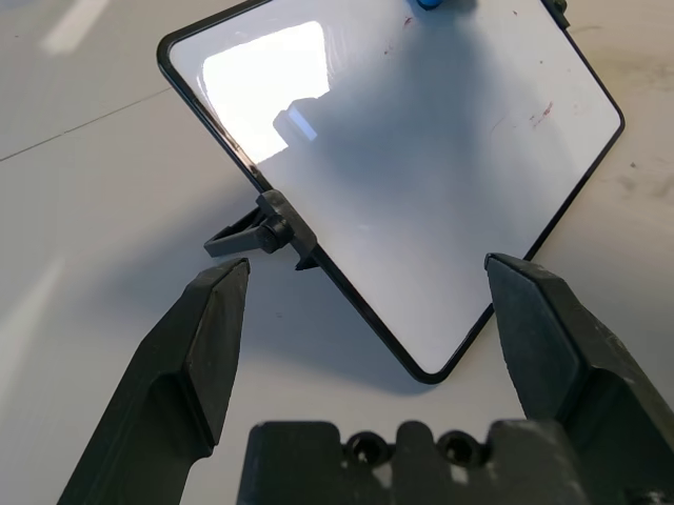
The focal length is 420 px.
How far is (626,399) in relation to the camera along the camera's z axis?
0.104 ft

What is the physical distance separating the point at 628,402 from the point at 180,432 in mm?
37

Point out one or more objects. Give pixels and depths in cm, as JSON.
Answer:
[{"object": "side knob", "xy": [269, 230], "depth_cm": 8.2}]

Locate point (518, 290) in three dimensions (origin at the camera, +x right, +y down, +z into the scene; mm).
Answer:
(20, 4, 46)

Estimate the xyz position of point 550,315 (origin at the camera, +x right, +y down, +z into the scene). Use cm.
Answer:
(2.0, 0.6, 4.0)

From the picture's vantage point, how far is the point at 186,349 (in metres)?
0.04

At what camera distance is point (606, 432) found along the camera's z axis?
0.111 ft

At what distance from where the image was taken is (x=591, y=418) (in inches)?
1.39

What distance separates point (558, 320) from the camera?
3.8 cm

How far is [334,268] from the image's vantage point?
0.298ft

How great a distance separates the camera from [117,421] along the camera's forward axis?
30mm

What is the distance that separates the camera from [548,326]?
0.130 ft
